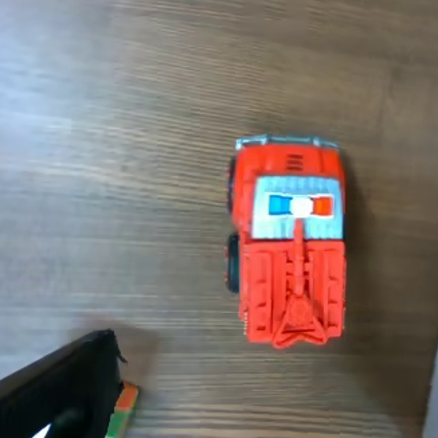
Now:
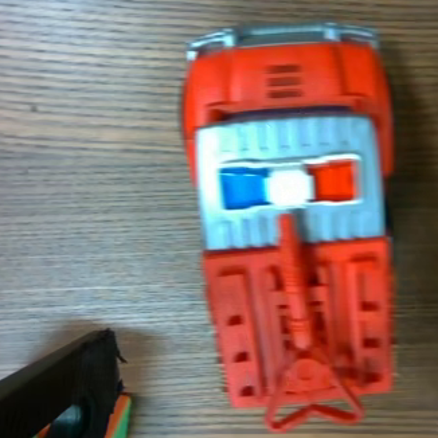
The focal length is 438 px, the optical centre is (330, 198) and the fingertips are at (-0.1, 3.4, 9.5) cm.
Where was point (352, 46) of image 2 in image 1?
[327, 150]
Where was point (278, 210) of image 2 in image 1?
[293, 218]
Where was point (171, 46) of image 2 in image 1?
[217, 141]
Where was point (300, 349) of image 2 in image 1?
[297, 295]
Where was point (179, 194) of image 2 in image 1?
[204, 232]
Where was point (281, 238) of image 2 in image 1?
[294, 231]
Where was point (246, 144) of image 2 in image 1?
[278, 188]
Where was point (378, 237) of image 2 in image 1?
[339, 239]
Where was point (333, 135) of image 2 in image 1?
[321, 185]
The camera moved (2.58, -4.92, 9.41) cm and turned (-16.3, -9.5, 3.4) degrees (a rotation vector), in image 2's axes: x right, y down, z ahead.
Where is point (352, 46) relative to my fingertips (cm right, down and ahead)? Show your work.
In image 1: (327, 150)
Lens distortion: small
Without the rotation = (327, 150) rotated by (16.3, 9.5, -3.4) degrees = (396, 12)
Shift in x = 396 − 352 = 44 px
Pixels from centre = 396 − 330 = 66 px
Depth = (focal length × move right − pixels from centre × move ahead) ÷ shift = (438 × 2.58 − 66 × 9.41) ÷ 44 = (1130.04 − 621.06) ÷ 44 = 508.98 ÷ 44 = 11.6 cm
Right of the camera = (x − centre x) × depth ÷ focal length = (352 − 330) × 11.6 ÷ 438 = 0.6 cm
Down from the camera = (y − centre y) × depth ÷ focal length = (46 − 198) × 11.6 ÷ 438 = -4.0 cm
From the fingertips = (right, down, depth) − fingertips = (0.6, -4.0, 11.6) − (-0.1, 3.4, 9.5) = (0.7, -7.4, 2.1) cm
Between the fingers? no
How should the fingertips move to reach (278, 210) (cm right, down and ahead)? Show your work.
In image 1: (293, 218)
Lens distortion: small
Without the rotation = (293, 218) rotated by (16.3, 9.5, -3.4) degrees = (364, 91)
Shift in y = 91 − 210 = -119 px
Pixels from centre = 91 − 198 = -107 px
Depth = (focal length × move down − pixels from centre × move ahead) ÷ shift = (438 × (-4.92) − (-107) × 9.41) ÷ (-119) = (-2154.96 − (-1006.87)) ÷ (-119) = -1148.09 ÷ (-119) = 9.6 cm
Right of the camera = (x − centre x) × depth ÷ focal length = (278 − 330) × 9.6 ÷ 438 = -1.1 cm
Down from the camera = (y − centre y) × depth ÷ focal length = (210 − 198) × 9.6 ÷ 438 = 0.3 cm
From the fingertips = (right, down, depth) − fingertips = (-1.1, 0.3, 9.6) − (-0.1, 3.4, 9.5) = (-1.0, -3.1, 0.1) cm
Between the fingers? no
